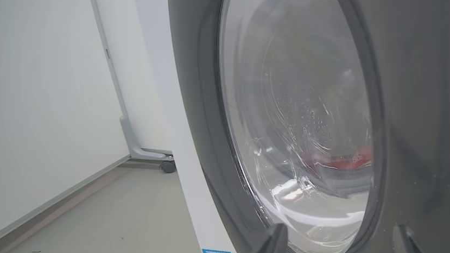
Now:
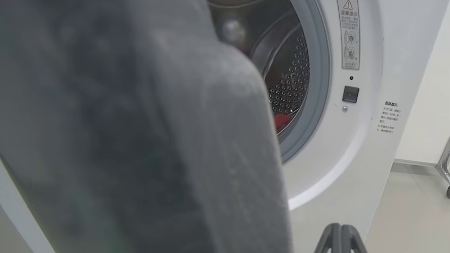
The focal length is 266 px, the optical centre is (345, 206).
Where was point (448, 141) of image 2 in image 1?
out of view
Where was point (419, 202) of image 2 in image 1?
out of view
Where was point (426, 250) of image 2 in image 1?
out of view
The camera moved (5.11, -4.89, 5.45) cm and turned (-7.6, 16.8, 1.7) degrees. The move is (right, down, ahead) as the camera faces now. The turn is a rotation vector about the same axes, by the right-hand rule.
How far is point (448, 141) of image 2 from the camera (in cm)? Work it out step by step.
Same point in image 1: out of view, so can't triangulate
Depth by eye ≈ 116.1 cm
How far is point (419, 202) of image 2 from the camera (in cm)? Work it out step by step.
Same point in image 1: out of view, so can't triangulate
Depth by eye ≈ 107.2 cm
